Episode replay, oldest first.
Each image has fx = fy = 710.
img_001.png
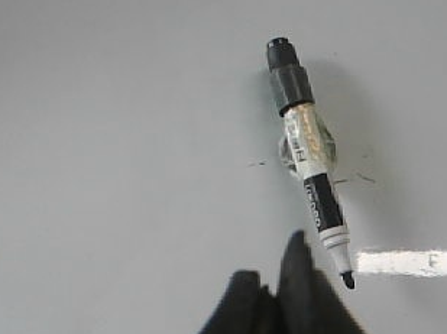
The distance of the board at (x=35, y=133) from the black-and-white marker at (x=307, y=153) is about 15.4cm.
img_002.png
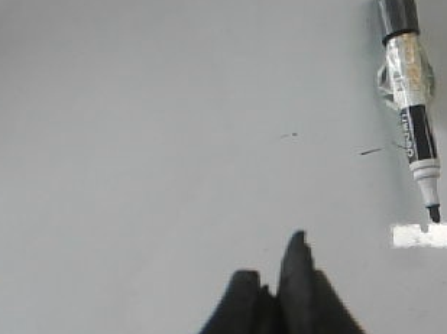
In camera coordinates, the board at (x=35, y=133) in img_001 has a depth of 40.4cm.
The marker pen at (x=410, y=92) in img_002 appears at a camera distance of 34.8cm.
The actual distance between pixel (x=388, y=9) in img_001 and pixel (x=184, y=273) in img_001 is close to 18.6cm.
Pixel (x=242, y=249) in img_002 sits 37.3cm from the camera.
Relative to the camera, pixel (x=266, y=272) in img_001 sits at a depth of 37.3cm.
